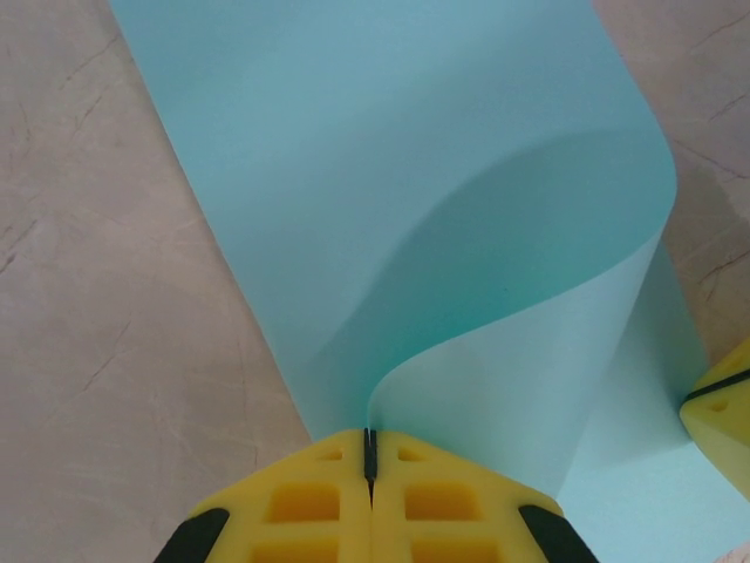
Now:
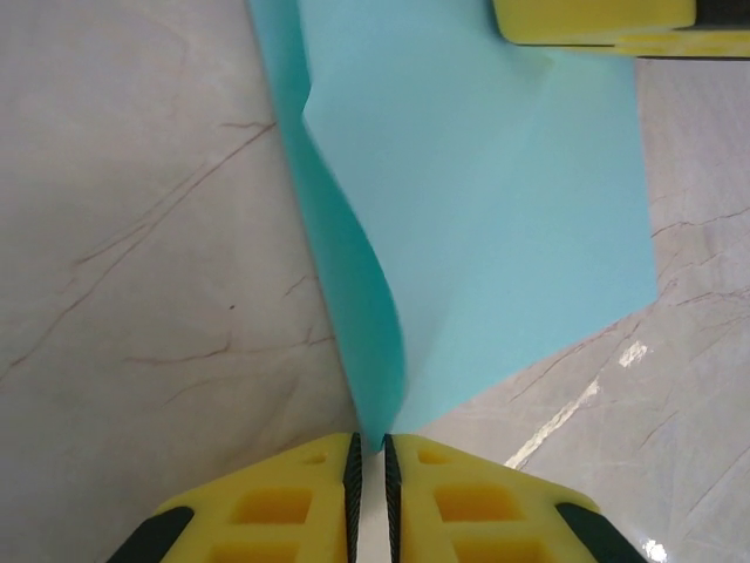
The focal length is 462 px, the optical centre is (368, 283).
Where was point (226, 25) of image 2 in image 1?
[282, 425]
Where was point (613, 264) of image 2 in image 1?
[696, 507]
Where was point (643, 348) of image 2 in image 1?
out of view
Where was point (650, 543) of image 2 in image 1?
out of view
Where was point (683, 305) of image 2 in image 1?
out of view
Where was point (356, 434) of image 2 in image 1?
on the gripper
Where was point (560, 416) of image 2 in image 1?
out of view
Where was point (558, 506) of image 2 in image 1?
on the gripper
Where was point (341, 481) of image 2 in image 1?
on the gripper
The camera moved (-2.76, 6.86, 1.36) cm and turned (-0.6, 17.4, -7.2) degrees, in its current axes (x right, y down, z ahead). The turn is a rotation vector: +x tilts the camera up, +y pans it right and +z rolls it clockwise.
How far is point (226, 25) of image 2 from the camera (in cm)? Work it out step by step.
In image 1: (282, 425)
Lens distortion: small
Without the rotation = (282, 425) rotated by (0.6, -17.4, 7.2) degrees = (104, 413)
Parallax in y = 413 - 25 = 388 px
Pixels from centre = 413 - 283 = 130 px
Depth = (focal length · move down - pixels from centre · move ahead) / parallax = (462 · 6.86 - 130 · 1.36) / 388 = (3169.32 - 176.8) / 388 = 2992.52 / 388 = 7.7 cm
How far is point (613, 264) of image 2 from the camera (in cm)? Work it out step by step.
In image 1: (696, 507)
Lens distortion: small
Without the rotation = (696, 507) rotated by (0.6, -17.4, 7.2) degrees = (493, 497)
Parallax in y = 497 - 264 = 233 px
Pixels from centre = 497 - 283 = 214 px
Depth = (focal length · move down - pixels from centre · move ahead) / parallax = (462 · 6.86 - 214 · 1.36) / 233 = (3169.32 - 291.04) / 233 = 2878.28 / 233 = 12.4 cm
